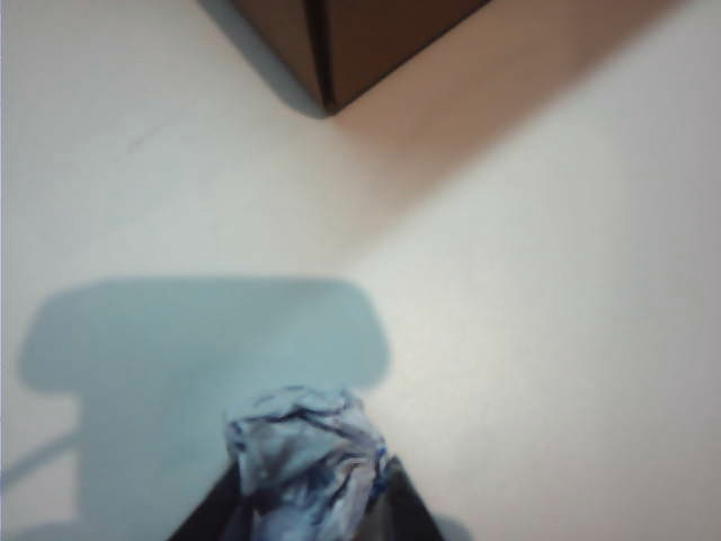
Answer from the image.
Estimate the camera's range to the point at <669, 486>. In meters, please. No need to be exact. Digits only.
0.12
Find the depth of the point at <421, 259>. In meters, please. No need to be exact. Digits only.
0.13
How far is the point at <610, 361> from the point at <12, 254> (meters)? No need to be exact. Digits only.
0.15
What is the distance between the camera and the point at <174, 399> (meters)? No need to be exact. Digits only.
0.12
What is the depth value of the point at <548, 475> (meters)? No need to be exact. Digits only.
0.12
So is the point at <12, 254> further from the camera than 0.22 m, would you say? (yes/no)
No.
